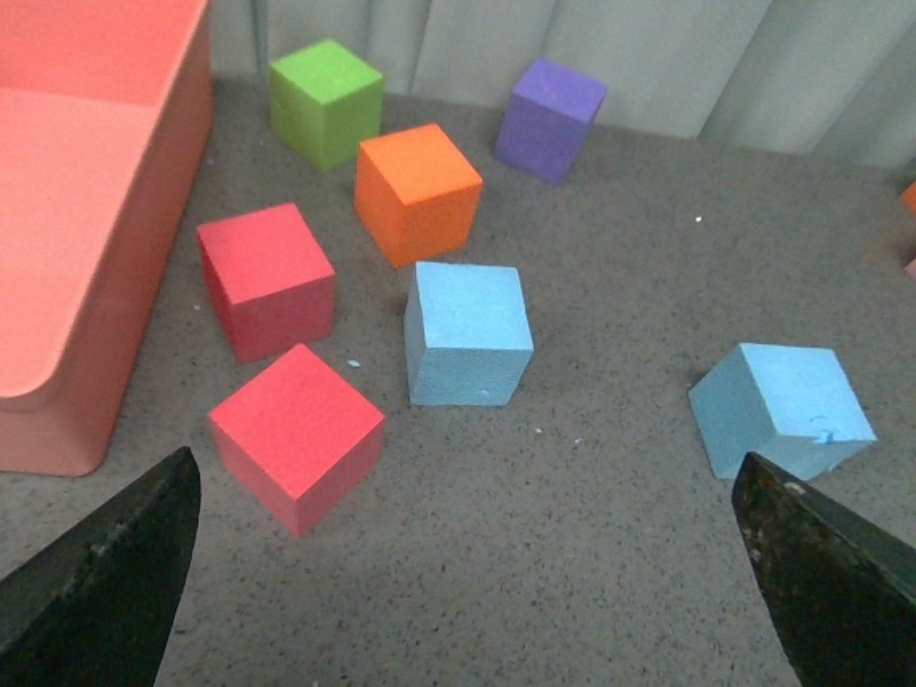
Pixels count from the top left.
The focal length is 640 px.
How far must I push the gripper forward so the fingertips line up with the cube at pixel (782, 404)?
about 20.3 cm
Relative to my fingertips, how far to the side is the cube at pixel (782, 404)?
right by 19.4 cm
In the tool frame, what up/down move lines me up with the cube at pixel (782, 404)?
down by 12.5 cm
